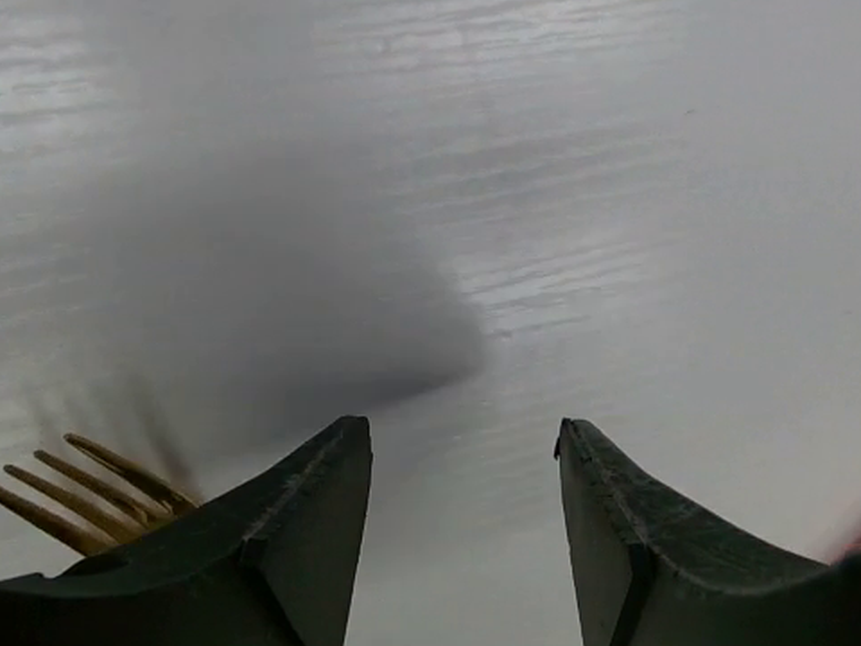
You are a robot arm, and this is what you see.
the gold fork at (153, 503) offset from gripper (L/R)	left by 6.3 cm
viewer distance to the gold fork at (153, 503)	14.3 cm
